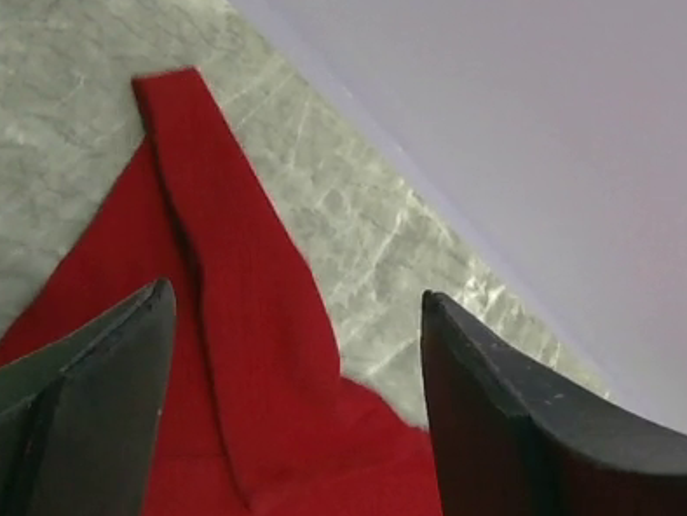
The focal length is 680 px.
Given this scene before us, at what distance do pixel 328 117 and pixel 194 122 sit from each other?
78 millimetres

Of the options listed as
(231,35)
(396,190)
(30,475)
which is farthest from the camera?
(396,190)

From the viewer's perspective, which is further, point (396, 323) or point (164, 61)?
point (396, 323)

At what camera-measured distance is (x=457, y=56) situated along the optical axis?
0.273 m

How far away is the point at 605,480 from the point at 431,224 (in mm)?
329

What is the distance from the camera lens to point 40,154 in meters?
0.227

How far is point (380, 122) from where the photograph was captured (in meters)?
0.338

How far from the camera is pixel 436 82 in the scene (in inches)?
11.61

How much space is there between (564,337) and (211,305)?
30.6 cm

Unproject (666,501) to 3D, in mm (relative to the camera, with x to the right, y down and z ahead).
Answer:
(22, 16, 47)

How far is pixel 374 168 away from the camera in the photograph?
34.4cm

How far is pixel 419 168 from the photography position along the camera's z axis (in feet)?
1.196

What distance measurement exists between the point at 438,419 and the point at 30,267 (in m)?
0.158

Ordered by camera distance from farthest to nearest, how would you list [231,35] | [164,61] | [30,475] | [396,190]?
[396,190] > [231,35] > [164,61] > [30,475]

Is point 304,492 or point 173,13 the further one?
point 304,492

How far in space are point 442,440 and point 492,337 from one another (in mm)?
24

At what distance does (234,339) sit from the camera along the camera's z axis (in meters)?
0.276

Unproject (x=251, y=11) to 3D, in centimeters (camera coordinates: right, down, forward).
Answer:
(-3.9, -10.5, 28.5)

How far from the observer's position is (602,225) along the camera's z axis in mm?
347

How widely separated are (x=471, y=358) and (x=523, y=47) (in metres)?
0.184

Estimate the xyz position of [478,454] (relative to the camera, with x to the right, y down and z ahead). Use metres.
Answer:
(0.019, 0.027, 0.098)

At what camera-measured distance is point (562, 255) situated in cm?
39.2

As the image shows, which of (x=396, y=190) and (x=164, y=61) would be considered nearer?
(x=164, y=61)
